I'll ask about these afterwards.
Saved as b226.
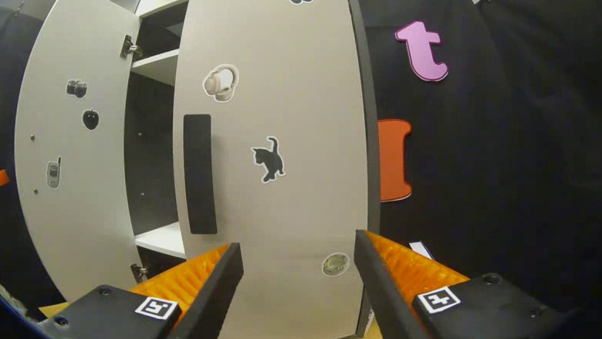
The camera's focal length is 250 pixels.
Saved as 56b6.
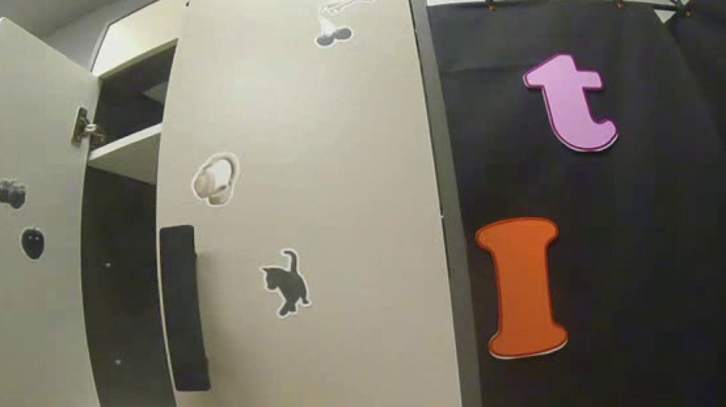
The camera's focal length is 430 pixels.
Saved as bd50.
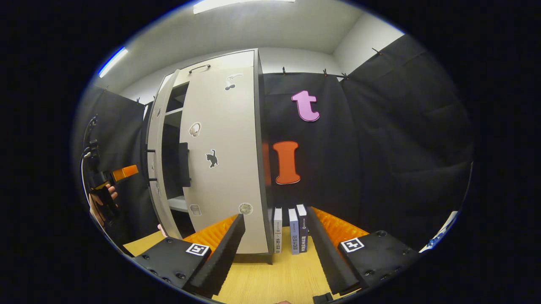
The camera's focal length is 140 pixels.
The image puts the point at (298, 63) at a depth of 1.007 m.
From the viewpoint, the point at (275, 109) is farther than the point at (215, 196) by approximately 0.498 m.
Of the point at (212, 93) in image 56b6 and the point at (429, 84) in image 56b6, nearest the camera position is the point at (429, 84) in image 56b6.
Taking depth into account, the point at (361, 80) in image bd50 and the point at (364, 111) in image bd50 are 0.330 m apart.
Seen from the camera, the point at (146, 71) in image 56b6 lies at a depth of 0.599 m.
